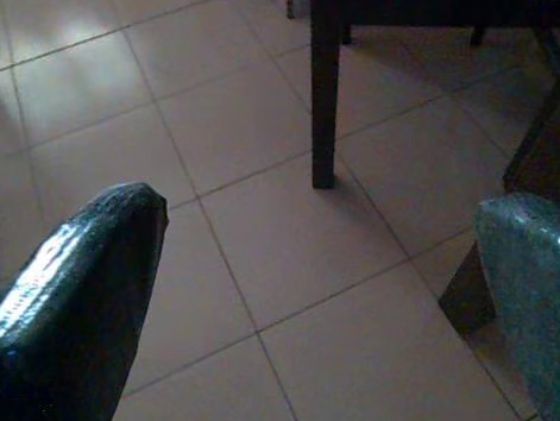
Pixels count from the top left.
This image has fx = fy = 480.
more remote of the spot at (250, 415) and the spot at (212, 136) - the spot at (212, 136)
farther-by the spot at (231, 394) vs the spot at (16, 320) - 67 cm
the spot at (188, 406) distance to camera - 72 cm
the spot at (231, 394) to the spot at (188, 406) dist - 6 cm
